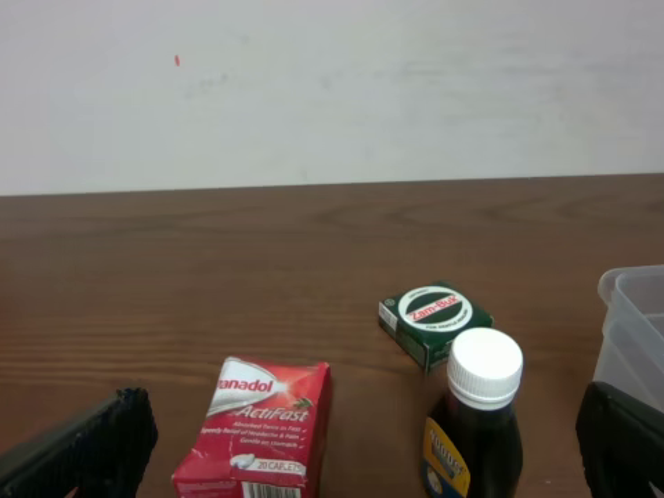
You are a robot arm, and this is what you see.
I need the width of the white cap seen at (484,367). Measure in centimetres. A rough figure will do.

roughly 3 cm

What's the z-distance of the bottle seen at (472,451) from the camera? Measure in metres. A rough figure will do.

roughly 0.20 m

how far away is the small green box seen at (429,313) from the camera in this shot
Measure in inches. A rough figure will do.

roughly 14 in

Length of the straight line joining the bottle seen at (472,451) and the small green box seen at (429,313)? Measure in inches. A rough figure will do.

roughly 6 in

